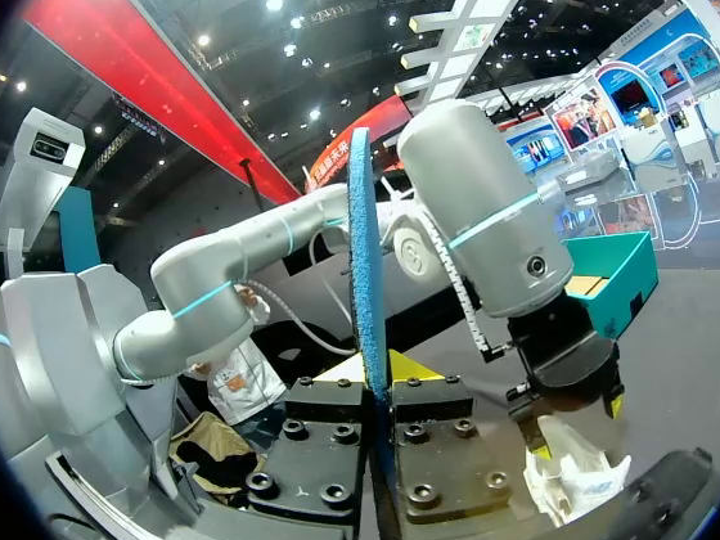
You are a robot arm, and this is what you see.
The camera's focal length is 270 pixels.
Could you estimate how far pixel (x=180, y=64) is from the camera in meters? Format: JSON
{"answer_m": 2.99}

Is pixel (x=450, y=232) more remote from the camera than pixel (x=279, y=144)? Format: JSON
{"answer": false}

Report the depth value at pixel (x=178, y=66). (in meters) Format: JSON
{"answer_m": 2.97}

I want the one farther from the camera, pixel (x=243, y=460) or pixel (x=253, y=106). Format: JSON
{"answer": "pixel (x=253, y=106)"}

depth of pixel (x=163, y=172)
(in meters) Format: JSON
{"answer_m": 4.82}

Between pixel (x=279, y=144) and pixel (x=253, y=106), what's the distance in meters? Format: JSON
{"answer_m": 1.48}

Based on this photo, what's the distance between pixel (x=243, y=460) and pixel (x=180, y=64) in meters? Format: JSON
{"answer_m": 5.68}

